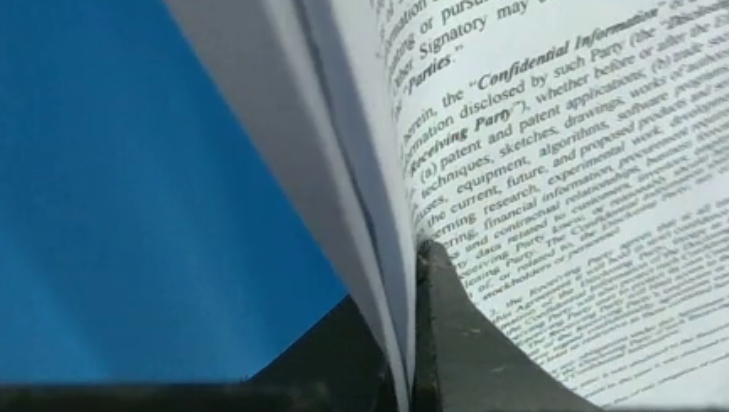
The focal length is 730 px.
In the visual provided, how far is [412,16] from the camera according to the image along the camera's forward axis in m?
0.118

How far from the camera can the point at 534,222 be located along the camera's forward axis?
165 millimetres

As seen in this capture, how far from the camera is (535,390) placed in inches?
3.13

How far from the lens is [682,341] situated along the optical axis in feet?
0.741

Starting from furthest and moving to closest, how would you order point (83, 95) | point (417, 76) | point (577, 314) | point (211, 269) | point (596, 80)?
point (211, 269), point (83, 95), point (577, 314), point (596, 80), point (417, 76)

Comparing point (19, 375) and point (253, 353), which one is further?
point (253, 353)

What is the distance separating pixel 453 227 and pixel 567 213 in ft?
0.106

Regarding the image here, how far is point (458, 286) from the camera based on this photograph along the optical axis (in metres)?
0.117

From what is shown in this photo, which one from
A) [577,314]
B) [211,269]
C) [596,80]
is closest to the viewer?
[596,80]

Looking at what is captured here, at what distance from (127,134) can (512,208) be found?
16.7cm

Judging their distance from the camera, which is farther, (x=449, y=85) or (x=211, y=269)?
(x=211, y=269)

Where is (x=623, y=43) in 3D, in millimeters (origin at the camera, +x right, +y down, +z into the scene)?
(53, -33, 143)

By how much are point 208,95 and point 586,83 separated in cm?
18.5

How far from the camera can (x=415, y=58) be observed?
12.3cm

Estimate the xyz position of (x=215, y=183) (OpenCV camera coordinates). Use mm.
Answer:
(-61, -10, 303)

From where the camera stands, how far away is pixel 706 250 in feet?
0.656

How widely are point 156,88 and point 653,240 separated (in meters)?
0.186

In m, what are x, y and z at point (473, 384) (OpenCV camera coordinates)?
(0.012, 0.019, 0.078)

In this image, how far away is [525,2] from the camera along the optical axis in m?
0.128

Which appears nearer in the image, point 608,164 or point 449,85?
point 449,85

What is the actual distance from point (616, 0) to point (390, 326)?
81mm

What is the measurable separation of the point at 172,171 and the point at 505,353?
22.2 centimetres

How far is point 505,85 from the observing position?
13.8 cm
